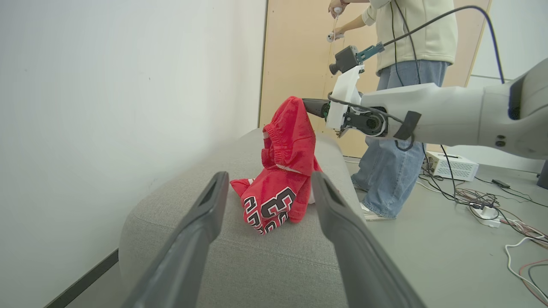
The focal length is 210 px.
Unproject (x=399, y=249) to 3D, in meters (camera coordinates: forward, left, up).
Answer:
(0.906, -0.559, -0.384)

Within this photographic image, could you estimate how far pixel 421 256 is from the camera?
0.869 meters

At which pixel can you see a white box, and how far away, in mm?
[463,169], 1691 mm

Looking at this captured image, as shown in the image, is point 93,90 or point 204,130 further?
point 204,130

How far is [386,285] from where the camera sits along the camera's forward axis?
61 millimetres

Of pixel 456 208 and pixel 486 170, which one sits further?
pixel 486 170

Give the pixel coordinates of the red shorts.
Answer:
(291, 136)

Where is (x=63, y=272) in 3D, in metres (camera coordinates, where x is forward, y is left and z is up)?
(0.566, 0.617, -0.322)

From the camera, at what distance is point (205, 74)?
108.7 centimetres

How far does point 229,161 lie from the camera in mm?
723

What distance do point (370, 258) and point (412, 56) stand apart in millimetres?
980

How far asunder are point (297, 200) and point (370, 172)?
3.223 feet

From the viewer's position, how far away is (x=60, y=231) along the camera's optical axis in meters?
0.548

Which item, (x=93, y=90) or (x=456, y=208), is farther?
(x=456, y=208)

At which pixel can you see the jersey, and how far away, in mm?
(270,205), 381 mm

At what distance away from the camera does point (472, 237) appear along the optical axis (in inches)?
40.33

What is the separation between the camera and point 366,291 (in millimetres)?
65

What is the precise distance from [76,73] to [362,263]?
776 millimetres

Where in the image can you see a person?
[419, 71]

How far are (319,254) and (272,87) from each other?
1.759 m

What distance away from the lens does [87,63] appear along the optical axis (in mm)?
551
